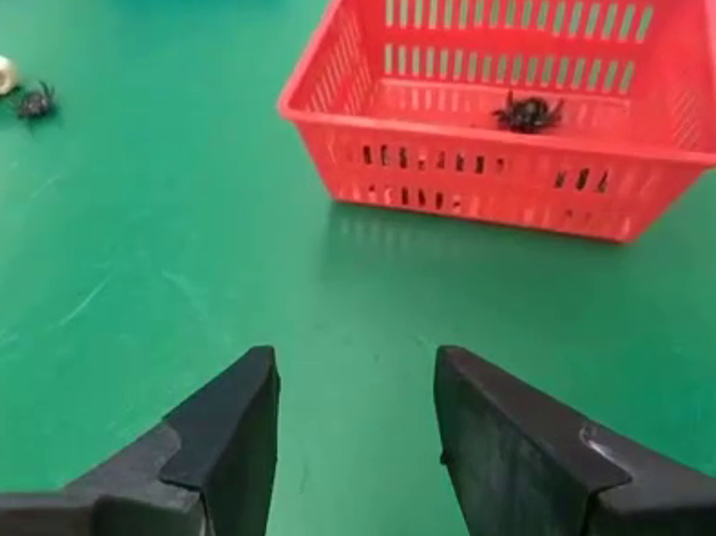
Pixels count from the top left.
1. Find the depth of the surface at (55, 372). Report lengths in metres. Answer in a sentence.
From the viewpoint of this photo, the surface at (55, 372) is 0.207 metres away.
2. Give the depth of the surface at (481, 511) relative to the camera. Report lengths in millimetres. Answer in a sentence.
Seen from the camera, the surface at (481, 511) lies at a depth of 86 millimetres.
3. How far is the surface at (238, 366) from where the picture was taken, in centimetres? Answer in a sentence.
The z-distance from the camera to the surface at (238, 366) is 9.6 centimetres.
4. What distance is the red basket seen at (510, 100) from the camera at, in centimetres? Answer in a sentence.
The estimated depth of the red basket seen at (510, 100) from the camera is 28.9 centimetres.
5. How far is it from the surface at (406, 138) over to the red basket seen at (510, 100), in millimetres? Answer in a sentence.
The distance separating the surface at (406, 138) and the red basket seen at (510, 100) is roughly 102 millimetres.
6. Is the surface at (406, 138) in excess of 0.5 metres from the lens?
No
